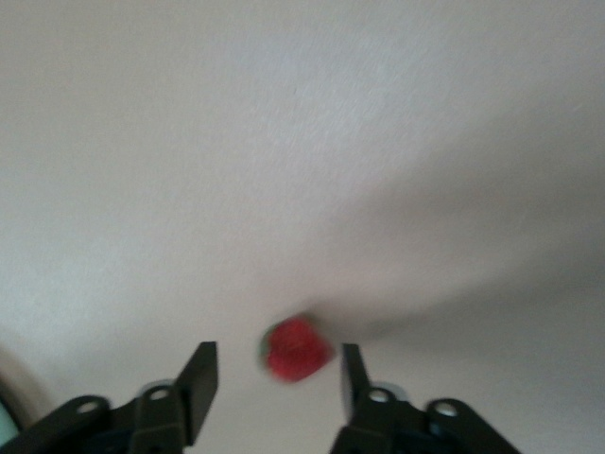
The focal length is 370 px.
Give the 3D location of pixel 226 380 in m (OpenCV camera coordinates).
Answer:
(-0.050, 0.097, 0.232)

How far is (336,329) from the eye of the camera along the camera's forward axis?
0.654 feet

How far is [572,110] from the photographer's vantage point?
14.6cm

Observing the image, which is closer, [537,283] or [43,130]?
[537,283]

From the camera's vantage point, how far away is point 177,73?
0.645ft

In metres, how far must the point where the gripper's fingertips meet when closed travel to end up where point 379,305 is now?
0.06

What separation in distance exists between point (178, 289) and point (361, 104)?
154 millimetres

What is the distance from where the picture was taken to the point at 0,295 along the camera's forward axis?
0.936 ft

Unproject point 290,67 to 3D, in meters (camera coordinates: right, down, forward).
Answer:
(-0.007, -0.078, 0.177)

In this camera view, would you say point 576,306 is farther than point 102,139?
No

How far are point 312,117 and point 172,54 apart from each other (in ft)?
0.28

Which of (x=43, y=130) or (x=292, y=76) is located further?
(x=43, y=130)

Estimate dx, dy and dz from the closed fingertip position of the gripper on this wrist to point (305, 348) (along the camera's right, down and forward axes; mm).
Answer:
(11, 5, 33)

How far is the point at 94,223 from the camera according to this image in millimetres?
238

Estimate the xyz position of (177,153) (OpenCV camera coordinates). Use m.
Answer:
(-0.072, -0.042, 0.207)

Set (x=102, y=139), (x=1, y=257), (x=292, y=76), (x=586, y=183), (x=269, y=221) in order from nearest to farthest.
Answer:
1. (x=586, y=183)
2. (x=292, y=76)
3. (x=269, y=221)
4. (x=102, y=139)
5. (x=1, y=257)

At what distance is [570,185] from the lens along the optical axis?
151mm

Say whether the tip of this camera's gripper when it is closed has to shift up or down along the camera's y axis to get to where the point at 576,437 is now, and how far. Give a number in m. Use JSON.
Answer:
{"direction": "down", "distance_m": 0.039}

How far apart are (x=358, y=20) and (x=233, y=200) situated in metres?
0.11

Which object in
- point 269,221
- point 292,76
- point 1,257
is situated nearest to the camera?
point 292,76

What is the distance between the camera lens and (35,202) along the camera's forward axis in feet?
0.82

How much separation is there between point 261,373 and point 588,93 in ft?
0.70

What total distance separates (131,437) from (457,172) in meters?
0.15

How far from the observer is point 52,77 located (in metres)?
0.22

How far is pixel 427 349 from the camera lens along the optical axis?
18.6 cm

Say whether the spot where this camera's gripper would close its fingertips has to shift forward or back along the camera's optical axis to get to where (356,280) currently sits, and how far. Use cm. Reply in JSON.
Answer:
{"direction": "forward", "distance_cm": 2.6}
